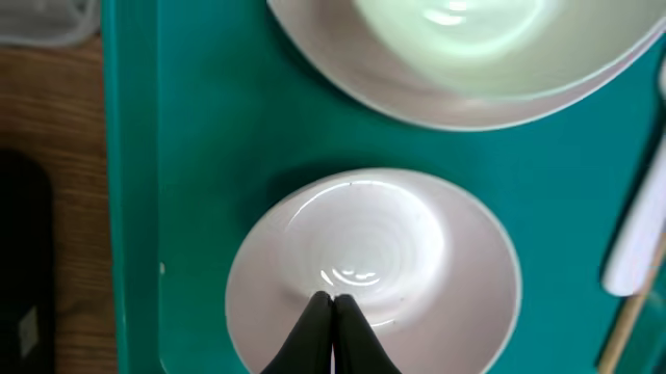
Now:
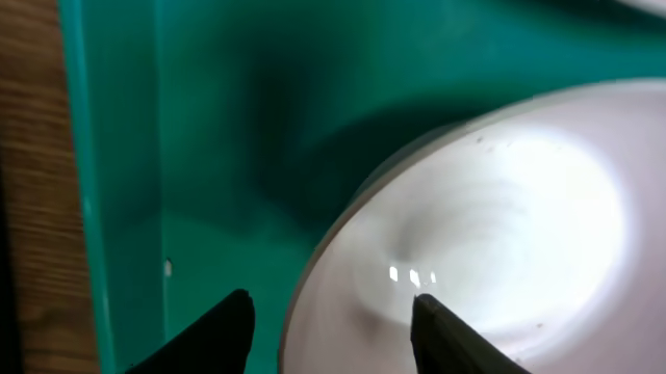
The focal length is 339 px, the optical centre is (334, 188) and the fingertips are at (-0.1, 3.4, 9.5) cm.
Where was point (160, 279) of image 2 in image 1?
[157, 276]
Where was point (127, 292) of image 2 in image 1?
[136, 284]
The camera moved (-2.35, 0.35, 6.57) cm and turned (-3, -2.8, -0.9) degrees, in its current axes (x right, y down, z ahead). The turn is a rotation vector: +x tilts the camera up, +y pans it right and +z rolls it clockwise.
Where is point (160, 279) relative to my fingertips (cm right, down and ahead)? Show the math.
In image 1: (157, 276)
Lens distortion: small
With the camera's turn undone = (157, 276) rotated by (3, 2.8, 0.9) degrees = (178, 253)
Disparity in y = 253 - 279 = -26 px
Pixels from centre = 253 - 188 = 65 px
Depth = (focal length * move down - pixels from centre * move ahead) / disparity = (339 * 0.35 - 65 * 6.57) / (-26) = (118.65 - 427.05) / (-26) = -308.4 / (-26) = 11.9 cm
Right of the camera = (x - centre x) * depth / focal length = (160 - 334) * 11.9 / 339 = -6.1 cm
Down from the camera = (y - centre y) * depth / focal length = (279 - 188) * 11.9 / 339 = 3.2 cm
From the fingertips = (right, down, depth) - fingertips = (-6.1, 3.2, 11.9) - (-0.1, 3.4, 9.5) = (-6.0, -0.2, 2.4) cm
Between the fingers? no
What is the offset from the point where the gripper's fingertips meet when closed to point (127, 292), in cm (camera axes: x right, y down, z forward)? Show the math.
In image 1: (136, 284)
Lens distortion: small
With the camera's turn undone = (136, 284) rotated by (3, 2.8, 0.9) degrees = (159, 260)
Disparity in x = 159 - 127 = 32 px
Pixels from centre = 159 - 334 = -175 px
Depth = (focal length * move right - pixels from centre * move ahead) / disparity = (339 * (-2.35) - (-175) * 6.57) / 32 = (-796.65 - (-1149.75)) / 32 = 353.1 / 32 = 11.0 cm
Right of the camera = (x - centre x) * depth / focal length = (127 - 334) * 11.0 / 339 = -6.7 cm
Down from the camera = (y - centre y) * depth / focal length = (292 - 188) * 11.0 / 339 = 3.4 cm
From the fingertips = (right, down, depth) - fingertips = (-6.7, 3.4, 11.0) - (-0.1, 3.4, 9.5) = (-6.6, 0.0, 1.5) cm
Between the fingers? no
